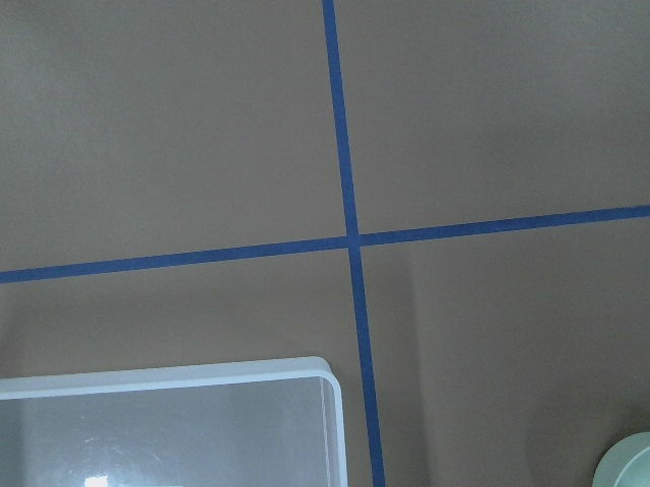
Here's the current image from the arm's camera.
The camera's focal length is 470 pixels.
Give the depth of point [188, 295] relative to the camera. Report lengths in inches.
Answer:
about 15.6 in
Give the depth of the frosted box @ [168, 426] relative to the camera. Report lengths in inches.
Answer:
about 15.3 in
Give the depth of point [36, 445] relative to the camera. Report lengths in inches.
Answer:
about 15.4 in
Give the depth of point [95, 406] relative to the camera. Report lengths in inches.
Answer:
about 15.4 in
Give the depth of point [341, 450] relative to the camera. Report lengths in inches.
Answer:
about 14.7 in
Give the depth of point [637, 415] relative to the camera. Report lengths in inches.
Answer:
about 15.0 in
